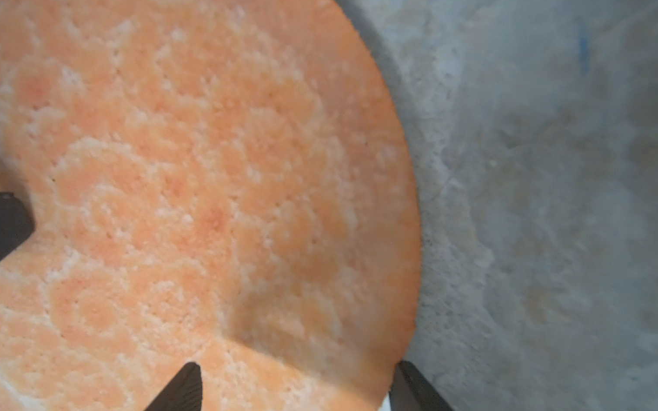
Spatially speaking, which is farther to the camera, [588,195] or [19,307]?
[19,307]

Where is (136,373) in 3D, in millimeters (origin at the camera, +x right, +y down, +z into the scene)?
(-84, 68, 119)

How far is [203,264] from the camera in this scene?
0.351 feet

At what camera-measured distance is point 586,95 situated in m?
0.08

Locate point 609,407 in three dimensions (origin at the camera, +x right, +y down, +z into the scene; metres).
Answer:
(0.075, 0.051, 0.088)

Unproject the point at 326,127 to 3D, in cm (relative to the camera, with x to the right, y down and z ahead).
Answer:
(-0.1, -2.3, 9.2)

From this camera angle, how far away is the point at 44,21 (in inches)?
3.52

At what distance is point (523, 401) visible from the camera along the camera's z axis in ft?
0.30

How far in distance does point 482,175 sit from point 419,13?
45 millimetres

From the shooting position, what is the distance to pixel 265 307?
0.11 meters

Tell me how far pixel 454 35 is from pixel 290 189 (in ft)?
0.20

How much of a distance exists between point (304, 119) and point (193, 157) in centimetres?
4.0

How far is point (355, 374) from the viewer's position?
0.346ft

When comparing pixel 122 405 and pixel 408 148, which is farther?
pixel 122 405

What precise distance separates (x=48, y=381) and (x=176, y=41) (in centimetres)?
15.9

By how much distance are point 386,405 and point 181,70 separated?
125 millimetres

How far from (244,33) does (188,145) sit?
0.04 metres

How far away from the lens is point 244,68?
89mm

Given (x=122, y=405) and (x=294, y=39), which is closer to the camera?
(x=294, y=39)

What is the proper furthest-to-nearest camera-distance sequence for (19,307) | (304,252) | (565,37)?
(19,307) > (304,252) > (565,37)

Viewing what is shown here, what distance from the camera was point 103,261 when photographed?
4.46 inches

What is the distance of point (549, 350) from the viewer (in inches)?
3.51

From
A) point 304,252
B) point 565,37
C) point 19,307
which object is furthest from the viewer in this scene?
point 19,307
